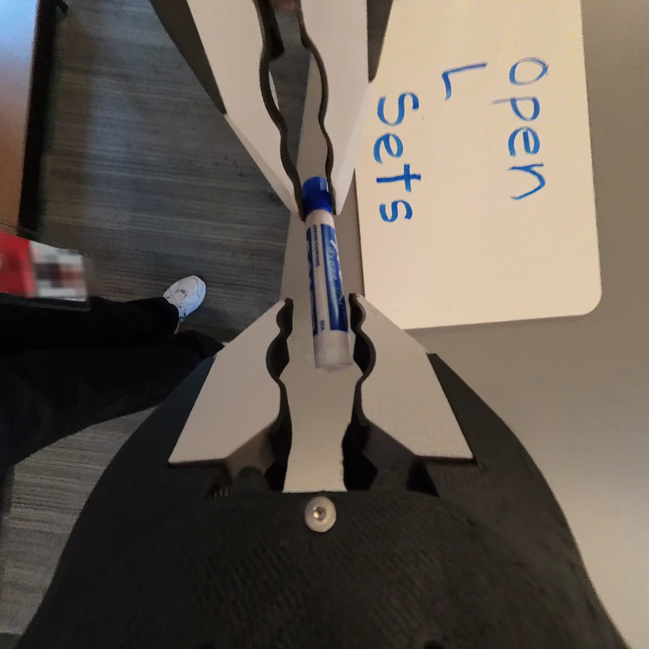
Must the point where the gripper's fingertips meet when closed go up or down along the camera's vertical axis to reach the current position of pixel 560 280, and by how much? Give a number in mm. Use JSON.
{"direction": "up", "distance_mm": 30}

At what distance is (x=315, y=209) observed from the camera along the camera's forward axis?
0.514 feet

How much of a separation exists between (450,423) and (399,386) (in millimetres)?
17

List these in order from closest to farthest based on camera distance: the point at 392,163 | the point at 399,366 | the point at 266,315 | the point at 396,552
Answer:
the point at 396,552, the point at 399,366, the point at 266,315, the point at 392,163

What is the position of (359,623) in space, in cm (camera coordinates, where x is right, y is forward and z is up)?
(0.5, 3.9, -4.2)

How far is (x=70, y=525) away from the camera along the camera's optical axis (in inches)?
40.63

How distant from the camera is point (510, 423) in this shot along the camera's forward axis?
0.271m

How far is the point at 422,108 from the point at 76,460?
58.12 inches

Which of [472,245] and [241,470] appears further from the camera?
[472,245]

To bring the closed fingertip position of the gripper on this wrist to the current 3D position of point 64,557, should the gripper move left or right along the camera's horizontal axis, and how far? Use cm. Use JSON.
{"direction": "left", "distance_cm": 4.5}

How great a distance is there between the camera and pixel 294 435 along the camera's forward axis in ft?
0.893

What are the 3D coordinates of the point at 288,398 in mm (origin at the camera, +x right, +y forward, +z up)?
(-36, 272, -74)

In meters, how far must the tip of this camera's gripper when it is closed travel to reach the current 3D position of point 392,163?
0.197

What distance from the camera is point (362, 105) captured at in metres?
0.123

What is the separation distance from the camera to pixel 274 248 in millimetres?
1022

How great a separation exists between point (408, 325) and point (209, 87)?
0.227 meters

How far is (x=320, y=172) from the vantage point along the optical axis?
0.269m

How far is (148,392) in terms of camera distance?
2.027 ft

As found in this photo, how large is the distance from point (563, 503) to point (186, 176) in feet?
4.247

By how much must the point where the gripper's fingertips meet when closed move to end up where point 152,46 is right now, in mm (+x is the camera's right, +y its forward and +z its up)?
(-642, 866, 1029)

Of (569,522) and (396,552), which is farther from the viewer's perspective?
(569,522)

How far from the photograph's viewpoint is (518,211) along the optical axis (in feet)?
0.876

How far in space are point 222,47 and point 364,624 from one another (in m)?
0.175

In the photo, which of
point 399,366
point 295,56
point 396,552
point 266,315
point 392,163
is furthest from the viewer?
point 295,56

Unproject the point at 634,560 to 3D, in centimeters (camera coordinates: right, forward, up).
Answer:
(31.0, 27.2, -23.6)

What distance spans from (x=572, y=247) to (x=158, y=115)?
134.9cm

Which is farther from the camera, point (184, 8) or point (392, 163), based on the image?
point (392, 163)
